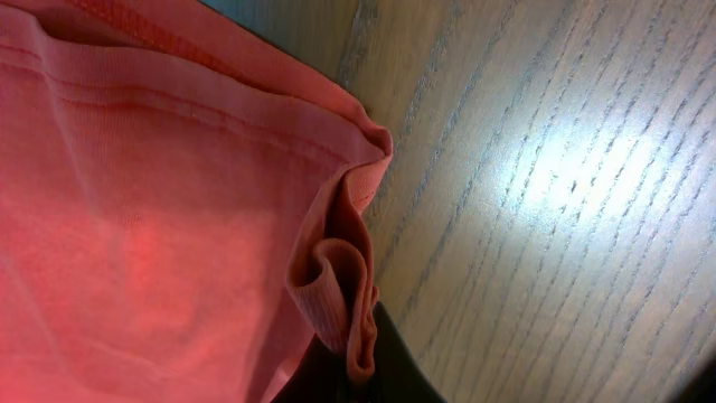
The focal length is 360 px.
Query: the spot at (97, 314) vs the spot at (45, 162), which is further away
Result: spot at (97, 314)
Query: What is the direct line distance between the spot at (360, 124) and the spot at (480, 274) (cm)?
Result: 7.2
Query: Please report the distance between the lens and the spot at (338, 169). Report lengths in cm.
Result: 11.5
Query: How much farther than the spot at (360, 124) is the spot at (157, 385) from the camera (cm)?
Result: 7.1
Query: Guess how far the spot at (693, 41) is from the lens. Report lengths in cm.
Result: 9.4
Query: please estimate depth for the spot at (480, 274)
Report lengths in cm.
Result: 13.4
